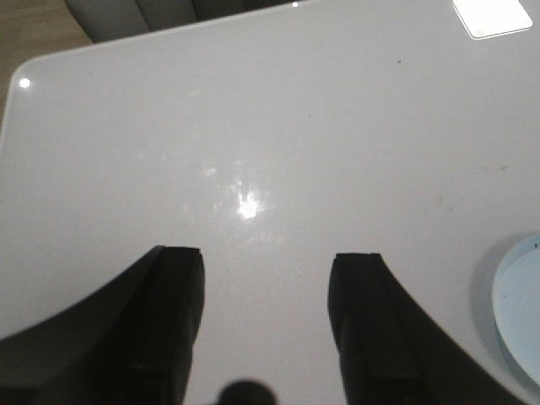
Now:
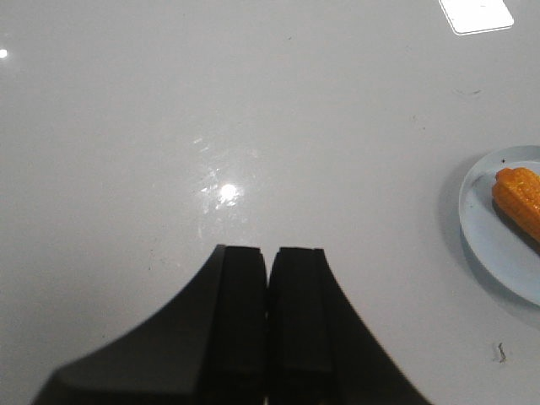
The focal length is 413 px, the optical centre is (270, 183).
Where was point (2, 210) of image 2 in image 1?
[40, 311]
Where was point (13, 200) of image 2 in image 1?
[49, 300]
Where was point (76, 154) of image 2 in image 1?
[107, 248]
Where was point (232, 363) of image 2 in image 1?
on the gripper
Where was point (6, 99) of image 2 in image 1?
[37, 190]
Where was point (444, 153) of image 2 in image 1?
[474, 239]
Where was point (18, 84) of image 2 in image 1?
[49, 174]
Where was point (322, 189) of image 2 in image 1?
hidden
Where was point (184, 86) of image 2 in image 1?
[208, 170]
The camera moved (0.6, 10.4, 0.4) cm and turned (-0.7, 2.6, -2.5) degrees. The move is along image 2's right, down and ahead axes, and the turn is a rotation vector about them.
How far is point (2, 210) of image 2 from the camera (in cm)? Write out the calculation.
Same point in image 1: (40, 311)
Lens distortion: small
Without the rotation = (40, 311) rotated by (0.7, -2.6, 2.5) degrees = (10, 298)
Shift in y = 298 - 210 = 88 px
Pixels from centre = 298 - 183 = 115 px
Depth = (focal length · move down - pixels from centre · move ahead) / shift = (413 · 10.4 - 115 · 0.4) / 88 = (4295.2 - 46) / 88 = 4249.2 / 88 = 48.3 cm
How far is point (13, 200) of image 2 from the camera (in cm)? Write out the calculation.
Same point in image 1: (49, 300)
Lens distortion: small
Without the rotation = (49, 300) rotated by (0.7, -2.6, 2.5) degrees = (20, 287)
Shift in y = 287 - 200 = 87 px
Pixels from centre = 287 - 183 = 104 px
Depth = (focal length · move down - pixels from centre · move ahead) / shift = (413 · 10.4 - 104 · 0.4) / 87 = (4295.2 - 41.6) / 87 = 4253.6 / 87 = 48.9 cm
